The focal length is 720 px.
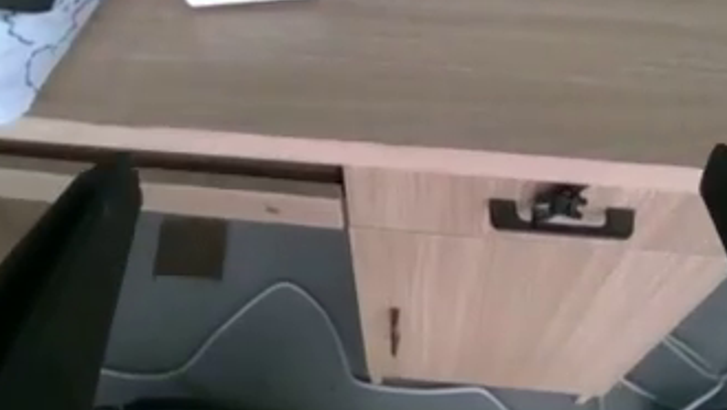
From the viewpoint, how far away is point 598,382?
897 mm

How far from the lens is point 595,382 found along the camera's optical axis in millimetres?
898

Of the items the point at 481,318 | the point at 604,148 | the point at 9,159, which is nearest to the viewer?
the point at 604,148

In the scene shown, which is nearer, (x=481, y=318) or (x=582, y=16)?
(x=582, y=16)

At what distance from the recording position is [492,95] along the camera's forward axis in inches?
19.33

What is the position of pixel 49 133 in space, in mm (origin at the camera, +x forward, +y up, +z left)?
(491, 49, 215)

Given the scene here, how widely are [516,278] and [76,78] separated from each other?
39.9 cm

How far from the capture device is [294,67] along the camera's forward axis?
0.50m

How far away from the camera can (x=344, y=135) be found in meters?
0.48

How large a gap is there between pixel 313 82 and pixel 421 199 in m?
0.12

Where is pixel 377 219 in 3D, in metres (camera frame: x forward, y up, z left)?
(0.573, -0.011, -0.012)

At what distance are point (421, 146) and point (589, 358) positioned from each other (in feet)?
1.53

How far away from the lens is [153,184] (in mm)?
575

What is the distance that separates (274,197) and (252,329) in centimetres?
67.1

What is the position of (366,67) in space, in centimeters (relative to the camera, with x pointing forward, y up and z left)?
(50.3, 9.6, -0.2)

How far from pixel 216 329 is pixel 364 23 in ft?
2.62

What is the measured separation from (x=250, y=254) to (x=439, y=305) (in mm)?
604

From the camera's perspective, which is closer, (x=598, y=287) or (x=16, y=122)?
(x=16, y=122)

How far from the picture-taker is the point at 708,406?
42.81 inches

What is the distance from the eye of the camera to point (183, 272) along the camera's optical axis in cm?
125.3

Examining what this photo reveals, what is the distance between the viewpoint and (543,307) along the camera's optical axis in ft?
2.31

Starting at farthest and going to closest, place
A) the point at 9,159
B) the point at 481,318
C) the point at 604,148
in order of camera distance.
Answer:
the point at 481,318 → the point at 9,159 → the point at 604,148
